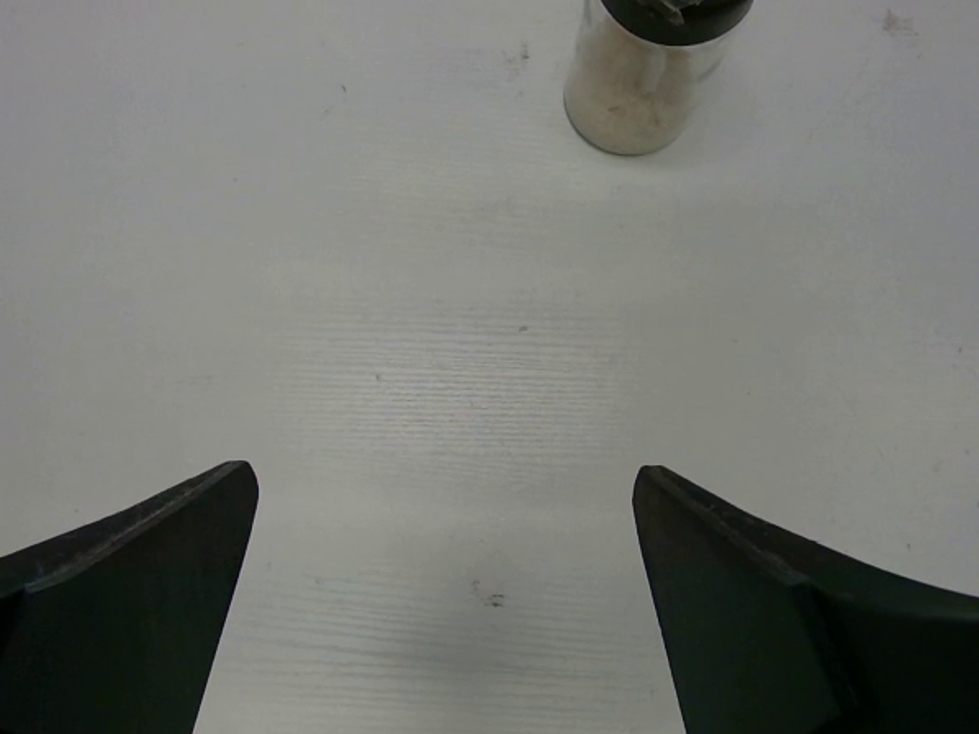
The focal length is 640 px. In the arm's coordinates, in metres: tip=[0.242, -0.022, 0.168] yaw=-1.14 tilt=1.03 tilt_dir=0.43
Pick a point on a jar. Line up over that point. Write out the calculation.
Jar: at (647, 53)
Going straight down, the gripper lands at: (458, 488)
Error right in the image ≈ 0.073 m
Error up in the image ≈ 0.164 m
Image right, in the arm's axes = (cos(yaw), sin(yaw)) = (cos(-1.14), sin(-1.14)) = (0.418, -0.909)
Image up, in the arm's axes = (-sin(yaw), cos(yaw)) = (0.909, 0.418)
Move = error right × image right + error up × image up = 0.073 × (0.418, -0.909) + 0.164 × (0.909, 0.418) = (0.180, 0.002) m
Goal = tip + move = (0.242, -0.022) + (0.180, 0.002) = (0.422, -0.020) m
Distance to move = √(0.180² + 0.002²) = 0.180 m
Lined up already (within 0.02 m)? 0.180 ≥ 0.02, so no
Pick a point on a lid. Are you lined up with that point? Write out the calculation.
Lid: at (673, 23)
Going straight down, the gripper lands at: (458, 488)
Error right in the image ≈ 0.078 m
Error up in the image ≈ 0.162 m
Image right, in the arm's axes = (cos(yaw), sin(yaw)) = (cos(-1.14), sin(-1.14)) = (0.418, -0.909)
Image up, in the arm's axes = (-sin(yaw), cos(yaw)) = (0.909, 0.418)
Move = error right × image right + error up × image up = 0.078 × (0.418, -0.909) + 0.162 × (0.909, 0.418) = (0.180, -0.003) m
Goal = tip + move = (0.242, -0.022) + (0.180, -0.003) = (0.422, -0.025) m
Distance to move = √(0.180² + (-0.003)²) = 0.180 m
Lined up (within 0.02 m)? 0.180 ≥ 0.02, so no
